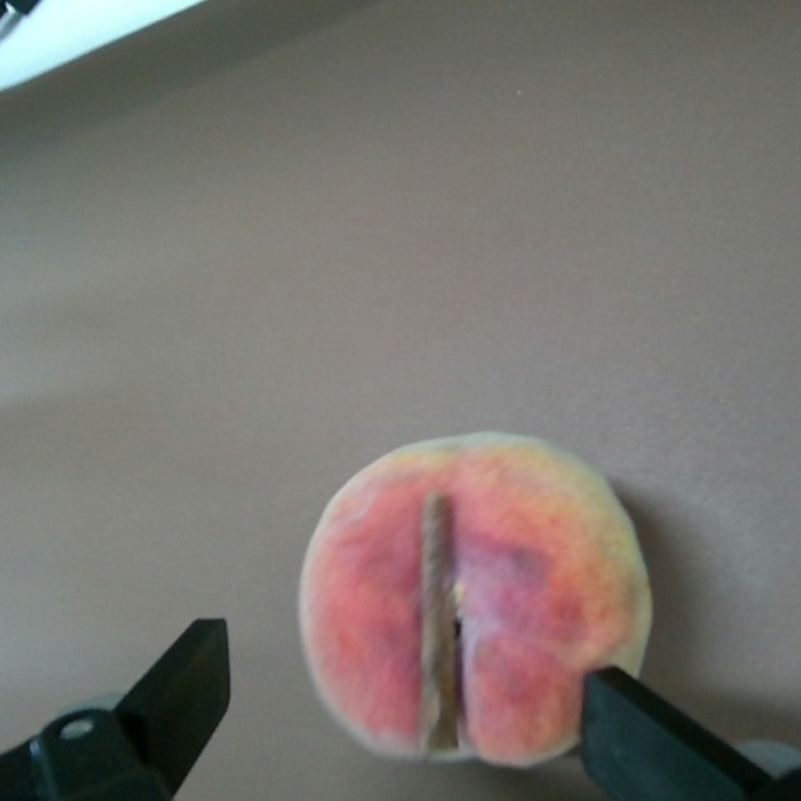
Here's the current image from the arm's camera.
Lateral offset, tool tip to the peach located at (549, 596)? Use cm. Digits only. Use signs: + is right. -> 2.8
